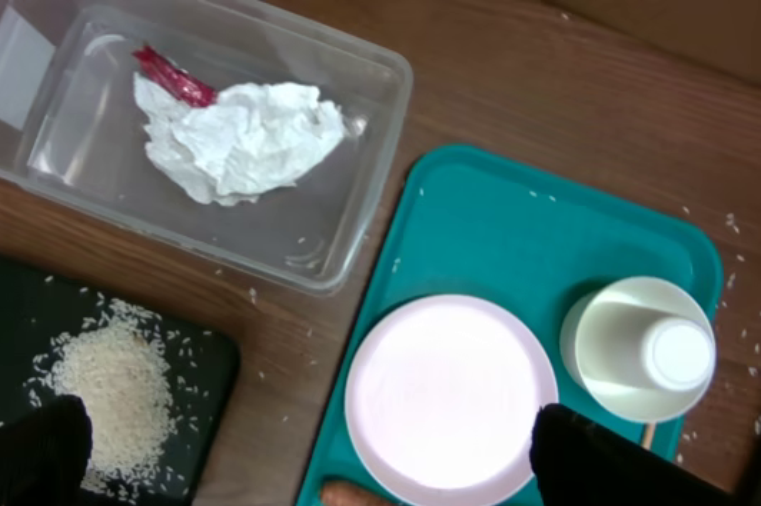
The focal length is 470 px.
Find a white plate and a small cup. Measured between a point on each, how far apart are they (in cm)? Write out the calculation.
White plate: at (449, 383), depth ≈ 42.0 cm
Small cup: at (637, 342), depth ≈ 34.6 cm
Offset in the image plane ≈ 13.0 cm
Depth offset = 42.0 − 34.6 = 7.4 cm
Total distance = √(offset in the image plane² + depth offset²) = √(13.0² + 7.4²) = 15.0 cm
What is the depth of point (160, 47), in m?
0.434
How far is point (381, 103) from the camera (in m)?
0.423
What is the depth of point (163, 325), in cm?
42.1
